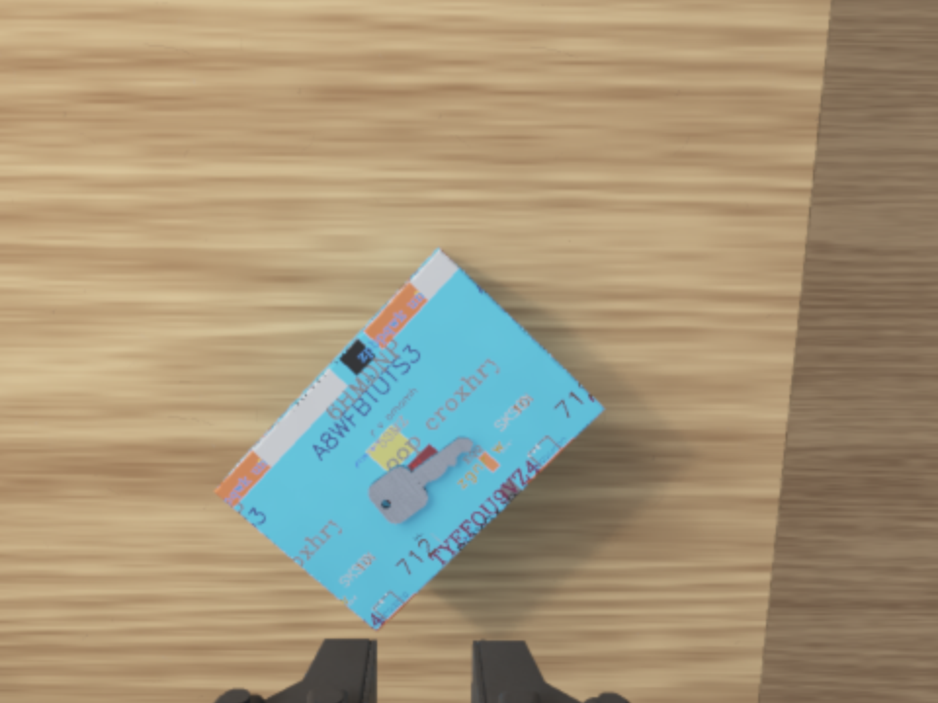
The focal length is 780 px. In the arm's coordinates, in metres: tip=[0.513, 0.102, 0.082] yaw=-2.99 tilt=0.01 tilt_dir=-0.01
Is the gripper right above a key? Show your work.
Key: at (411, 483)
Where the gripper would land: (429, 456)
Offset right in the picture ~ -0.007 m
Offset up in the picture ~ -0.010 m
Picture right, in the arm's axes = (cos(yaw), sin(yaw)) = (cos(-2.99), sin(-2.99)) = (-0.989, -0.151)
Picture up, in the arm's axes = (-sin(yaw), cos(yaw)) = (0.151, -0.989)
Move = offset right * picture right + offset up * picture up = -0.007 * (-0.989, -0.151) + (-0.010) * (0.151, -0.989) = (0.005, 0.011) m
Goal = tip + move = (0.513, 0.102) + (0.005, 0.011) = (0.518, 0.113) m
Length of the move = sqrt(0.005**2 + 0.011**2) = 0.012 m
Lined up (within 0.02 m)? 0.012 < 0.02, so yes
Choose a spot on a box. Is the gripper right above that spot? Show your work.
Box: at (405, 416)
Where the gripper would land: (429, 456)
Offset right in the picture ~ -0.010 m
Offset up in the picture ~ 0.017 m
Picture right, in the arm's axes = (cos(yaw), sin(yaw)) = (cos(-2.99), sin(-2.99)) = (-0.989, -0.151)
Picture up, in the arm's axes = (-sin(yaw), cos(yaw)) = (0.151, -0.989)
Move = offset right * picture right + offset up * picture up = -0.010 * (-0.989, -0.151) + 0.017 * (0.151, -0.989) = (0.012, -0.015) m
Goal = tip + move = (0.513, 0.102) + (0.012, -0.015) = (0.525, 0.087) m
Length of the move = sqrt(0.012**2 + (-0.015)**2) = 0.019 m
Lined up (within 0.02 m)? 0.019 < 0.02, so yes
